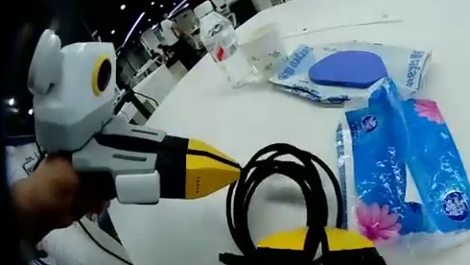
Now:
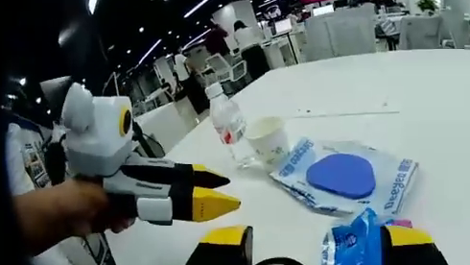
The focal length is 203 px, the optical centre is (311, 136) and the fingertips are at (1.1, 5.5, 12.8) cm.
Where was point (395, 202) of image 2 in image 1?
[414, 81]
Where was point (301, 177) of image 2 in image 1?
[303, 76]
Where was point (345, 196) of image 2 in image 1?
[355, 86]
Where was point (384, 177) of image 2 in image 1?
[395, 64]
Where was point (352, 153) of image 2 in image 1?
[356, 49]
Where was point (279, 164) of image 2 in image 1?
[278, 69]
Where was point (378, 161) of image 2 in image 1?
[386, 53]
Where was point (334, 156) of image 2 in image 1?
[336, 55]
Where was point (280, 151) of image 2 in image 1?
[277, 55]
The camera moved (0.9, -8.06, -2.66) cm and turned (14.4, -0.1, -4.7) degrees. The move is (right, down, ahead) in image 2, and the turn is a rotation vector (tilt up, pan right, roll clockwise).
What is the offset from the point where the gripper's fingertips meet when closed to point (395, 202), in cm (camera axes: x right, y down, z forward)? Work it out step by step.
Same point in image 1: (414, 81)
Lens distortion: too large to triangulate
Estimated depth ≈ 23.2 cm
Right of the camera ≈ 10.6 cm
Down from the camera ≈ 8.3 cm
From the fingertips = (right, down, depth) - fingertips = (10.6, 8.3, 23.2) - (1.1, 5.5, 12.8) = (9.5, 2.8, 10.4) cm
Is that point where the fingertips would close? no
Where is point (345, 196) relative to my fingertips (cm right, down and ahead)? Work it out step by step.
Same point in image 1: (355, 86)
Lens distortion: too large to triangulate
Estimated depth ≈ 27.4 cm
Right of the camera ≈ 4.8 cm
Down from the camera ≈ 8.4 cm
From the fingertips = (right, down, depth) - fingertips = (4.8, 8.4, 27.4) - (1.1, 5.5, 12.8) = (3.7, 2.9, 14.6) cm
Is that point where the fingertips would close? no
